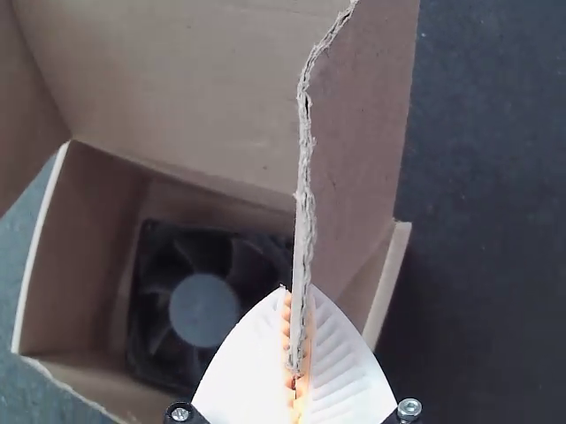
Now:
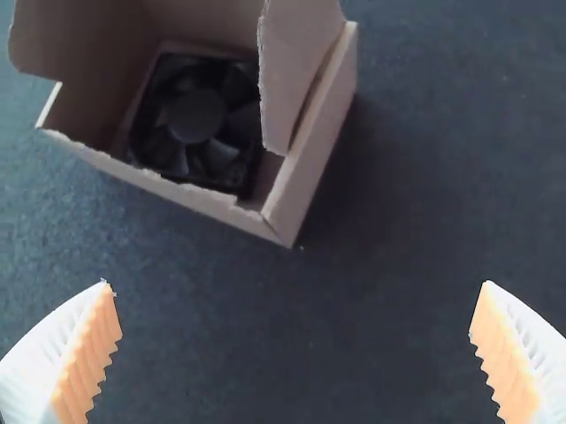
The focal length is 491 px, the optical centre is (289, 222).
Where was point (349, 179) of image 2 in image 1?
[398, 374]
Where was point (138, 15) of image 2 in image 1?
[108, 165]
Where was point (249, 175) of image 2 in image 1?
hidden
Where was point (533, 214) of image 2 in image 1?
out of view
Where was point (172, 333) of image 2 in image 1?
out of view
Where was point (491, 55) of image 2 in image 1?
out of view
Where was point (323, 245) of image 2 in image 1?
out of view
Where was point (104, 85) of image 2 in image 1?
[84, 266]
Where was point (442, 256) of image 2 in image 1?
out of view
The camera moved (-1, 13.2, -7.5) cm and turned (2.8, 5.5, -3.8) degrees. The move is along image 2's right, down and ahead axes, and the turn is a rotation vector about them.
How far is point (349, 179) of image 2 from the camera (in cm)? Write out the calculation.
Match in image 1: (398, 374)
Lens distortion: too large to triangulate
Depth ≈ 33.5 cm
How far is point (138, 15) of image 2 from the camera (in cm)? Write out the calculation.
Match in image 1: (108, 165)
Lens distortion: too large to triangulate
Depth ≈ 32.8 cm
